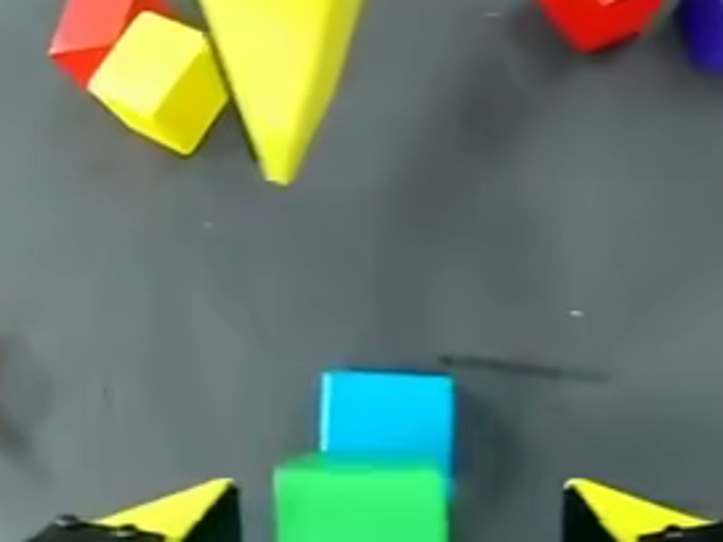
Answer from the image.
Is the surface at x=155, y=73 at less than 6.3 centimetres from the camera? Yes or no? no
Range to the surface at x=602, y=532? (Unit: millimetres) It's about 80 millimetres away.
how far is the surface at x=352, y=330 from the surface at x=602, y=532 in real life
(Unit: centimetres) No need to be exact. That's roughly 9 centimetres.
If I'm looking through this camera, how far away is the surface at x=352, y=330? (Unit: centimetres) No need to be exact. 16 centimetres.
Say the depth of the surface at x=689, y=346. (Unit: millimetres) Around 147 millimetres.
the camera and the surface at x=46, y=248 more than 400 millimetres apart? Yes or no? no
